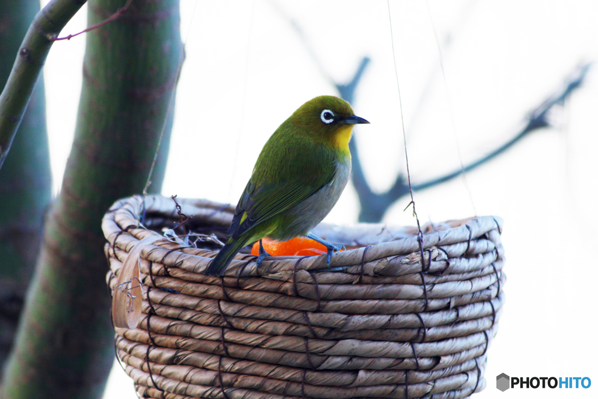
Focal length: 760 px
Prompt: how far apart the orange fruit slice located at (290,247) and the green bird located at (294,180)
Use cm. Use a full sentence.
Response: The orange fruit slice located at (290,247) and the green bird located at (294,180) are 5.5 centimetres apart.

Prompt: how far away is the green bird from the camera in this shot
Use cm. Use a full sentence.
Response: The z-distance from the camera to the green bird is 35.7 centimetres.

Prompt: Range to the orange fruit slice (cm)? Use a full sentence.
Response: The depth of the orange fruit slice is 40.0 centimetres.

